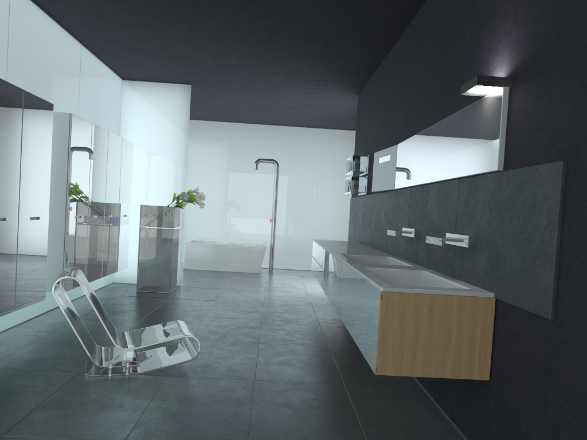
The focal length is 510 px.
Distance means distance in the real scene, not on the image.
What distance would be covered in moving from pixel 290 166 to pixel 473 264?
10.1 m

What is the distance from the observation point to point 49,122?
5630 millimetres

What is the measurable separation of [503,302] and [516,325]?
211 millimetres

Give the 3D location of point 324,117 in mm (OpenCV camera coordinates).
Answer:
(734, -2663, 11935)

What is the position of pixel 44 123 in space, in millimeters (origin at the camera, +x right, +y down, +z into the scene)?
(-2700, -1170, 5523)

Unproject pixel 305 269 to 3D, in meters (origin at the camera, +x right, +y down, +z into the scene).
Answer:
(0.31, 1.02, 13.50)

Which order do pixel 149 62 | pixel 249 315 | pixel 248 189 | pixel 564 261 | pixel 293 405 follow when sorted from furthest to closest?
pixel 248 189 → pixel 149 62 → pixel 249 315 → pixel 293 405 → pixel 564 261

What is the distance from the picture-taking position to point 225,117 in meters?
12.6

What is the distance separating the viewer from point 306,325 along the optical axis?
6.92 m

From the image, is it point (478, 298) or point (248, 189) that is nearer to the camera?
point (478, 298)

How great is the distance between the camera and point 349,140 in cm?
1341

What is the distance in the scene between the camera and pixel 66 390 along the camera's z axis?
4.04 metres

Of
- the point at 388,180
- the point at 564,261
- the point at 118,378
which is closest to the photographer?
the point at 564,261

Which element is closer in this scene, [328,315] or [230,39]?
[230,39]

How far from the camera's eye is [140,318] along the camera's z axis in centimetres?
671

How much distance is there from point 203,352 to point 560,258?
3765 millimetres

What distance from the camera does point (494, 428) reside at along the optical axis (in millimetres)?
3152

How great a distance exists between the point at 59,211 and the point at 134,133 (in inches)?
139

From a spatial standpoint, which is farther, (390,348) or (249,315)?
(249,315)

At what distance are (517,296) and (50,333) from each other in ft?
16.2

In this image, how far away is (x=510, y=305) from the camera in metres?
3.04

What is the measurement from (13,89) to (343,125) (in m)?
8.95

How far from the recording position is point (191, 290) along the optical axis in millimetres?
9240
